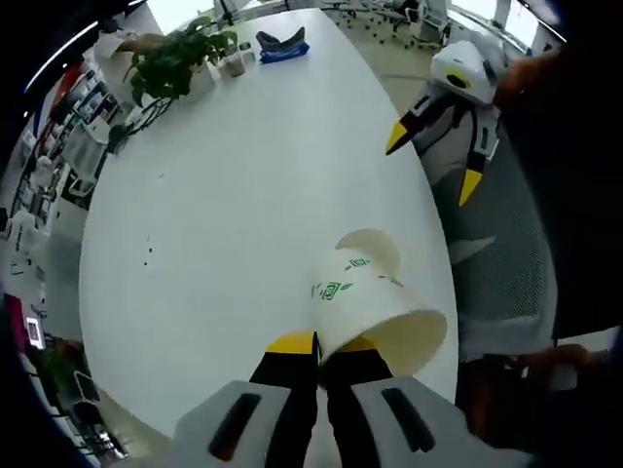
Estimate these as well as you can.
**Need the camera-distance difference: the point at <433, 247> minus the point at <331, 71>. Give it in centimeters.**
About -16.5 cm.

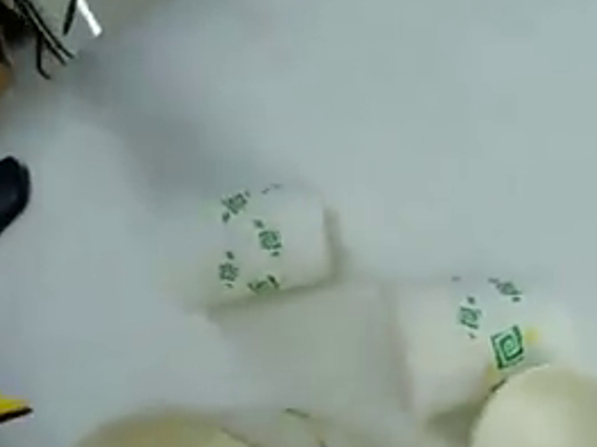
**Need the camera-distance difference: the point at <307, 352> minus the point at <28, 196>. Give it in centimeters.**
About -9.5 cm.

